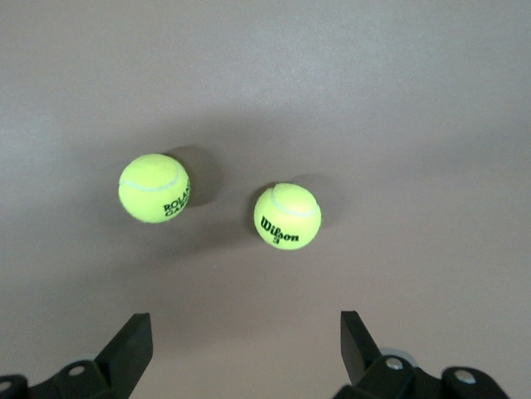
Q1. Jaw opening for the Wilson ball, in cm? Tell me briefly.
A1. Edge to edge, the Wilson ball spans 6.7 centimeters.

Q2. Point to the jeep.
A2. I can't see the jeep here.

